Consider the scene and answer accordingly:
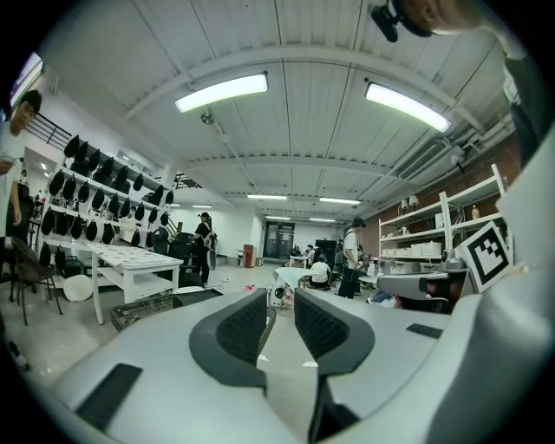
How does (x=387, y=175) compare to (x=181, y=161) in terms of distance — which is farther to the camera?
(x=181, y=161)

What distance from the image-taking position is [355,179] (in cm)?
305.3

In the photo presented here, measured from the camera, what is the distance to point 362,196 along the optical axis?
3861 mm

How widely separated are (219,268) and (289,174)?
386.2 cm

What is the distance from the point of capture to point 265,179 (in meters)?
3.782

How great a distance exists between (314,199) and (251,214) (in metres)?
2.482

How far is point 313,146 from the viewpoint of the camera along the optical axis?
2231 mm

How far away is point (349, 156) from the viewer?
233.4 centimetres

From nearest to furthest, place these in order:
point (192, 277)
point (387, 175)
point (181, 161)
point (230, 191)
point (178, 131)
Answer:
point (192, 277) → point (178, 131) → point (387, 175) → point (181, 161) → point (230, 191)

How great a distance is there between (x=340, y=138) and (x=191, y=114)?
8.441 ft

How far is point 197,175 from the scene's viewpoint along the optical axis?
3373 millimetres

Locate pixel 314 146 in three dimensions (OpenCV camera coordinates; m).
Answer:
(0.664, -1.458, 2.230)

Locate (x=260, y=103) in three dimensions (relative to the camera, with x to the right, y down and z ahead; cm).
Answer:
(-26.3, -169.3, 146.7)

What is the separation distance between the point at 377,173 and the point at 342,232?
3.298 m

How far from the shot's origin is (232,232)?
5158 millimetres

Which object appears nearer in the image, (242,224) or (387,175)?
(387,175)

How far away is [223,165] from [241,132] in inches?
40.92

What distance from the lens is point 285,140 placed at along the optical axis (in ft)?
7.176

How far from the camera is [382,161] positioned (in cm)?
221.7

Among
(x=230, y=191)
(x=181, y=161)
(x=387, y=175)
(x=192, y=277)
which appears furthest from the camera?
(x=230, y=191)

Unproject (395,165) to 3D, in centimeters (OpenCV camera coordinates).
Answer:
(256.0, -127.4, 217.8)

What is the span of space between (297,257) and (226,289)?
2.633 m

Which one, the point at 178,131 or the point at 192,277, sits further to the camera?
the point at 178,131
